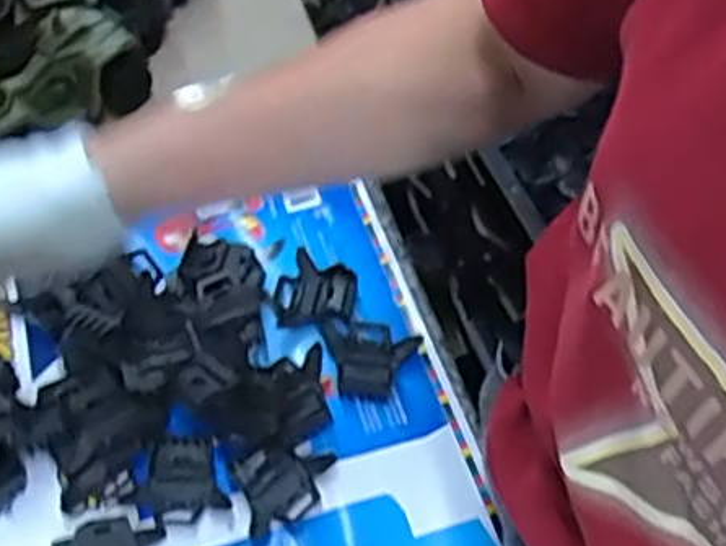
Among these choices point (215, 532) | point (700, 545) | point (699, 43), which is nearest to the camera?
point (699, 43)

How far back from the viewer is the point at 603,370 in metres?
0.283

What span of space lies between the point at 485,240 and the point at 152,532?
0.453 metres

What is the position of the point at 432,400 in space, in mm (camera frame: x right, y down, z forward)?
(45, 84, 603)

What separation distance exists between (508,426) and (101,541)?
0.861 ft

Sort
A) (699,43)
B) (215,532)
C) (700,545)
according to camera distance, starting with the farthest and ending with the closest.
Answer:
1. (215,532)
2. (700,545)
3. (699,43)

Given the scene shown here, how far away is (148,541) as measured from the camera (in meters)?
0.542

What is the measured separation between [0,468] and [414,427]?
0.854 ft

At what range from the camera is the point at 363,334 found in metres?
0.620

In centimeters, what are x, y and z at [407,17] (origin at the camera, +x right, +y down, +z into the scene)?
(2.0, -11.8, 42.6)

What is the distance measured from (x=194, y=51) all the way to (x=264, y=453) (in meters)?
0.429

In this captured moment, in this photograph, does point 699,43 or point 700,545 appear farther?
point 700,545

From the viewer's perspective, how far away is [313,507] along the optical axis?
55.1cm

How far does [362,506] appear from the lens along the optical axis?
1.818 feet

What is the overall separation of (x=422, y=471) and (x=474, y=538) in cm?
5.2

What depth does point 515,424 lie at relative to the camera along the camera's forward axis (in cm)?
42.1

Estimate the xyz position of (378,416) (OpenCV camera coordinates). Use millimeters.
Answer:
(9, 94, 593)

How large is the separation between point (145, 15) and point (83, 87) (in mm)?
85

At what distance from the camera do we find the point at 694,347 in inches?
9.17

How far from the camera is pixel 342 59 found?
1.387ft

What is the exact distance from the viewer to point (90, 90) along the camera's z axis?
72.9 cm

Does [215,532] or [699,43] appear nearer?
[699,43]
